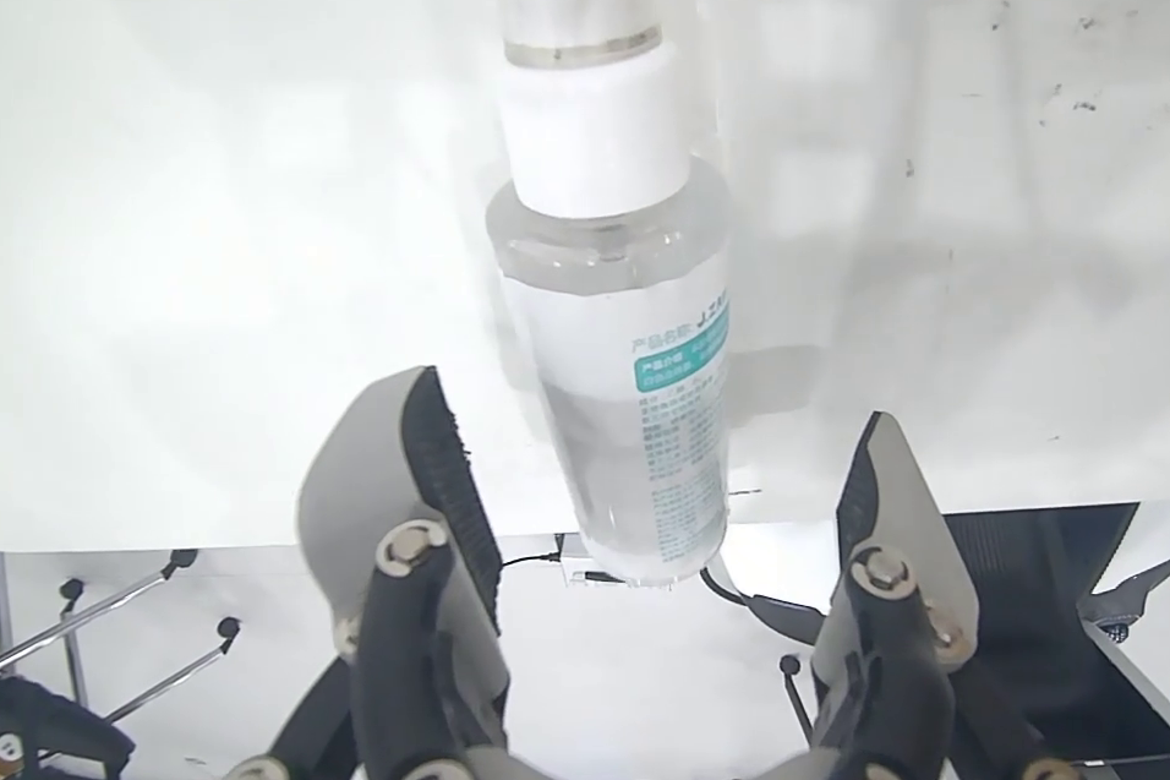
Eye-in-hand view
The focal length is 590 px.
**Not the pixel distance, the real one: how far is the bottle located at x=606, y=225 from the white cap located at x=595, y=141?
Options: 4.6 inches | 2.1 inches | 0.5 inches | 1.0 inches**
0.5 inches

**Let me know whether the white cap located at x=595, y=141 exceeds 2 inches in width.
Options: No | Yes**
No

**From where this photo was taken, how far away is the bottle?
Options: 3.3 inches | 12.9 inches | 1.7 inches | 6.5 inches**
3.3 inches

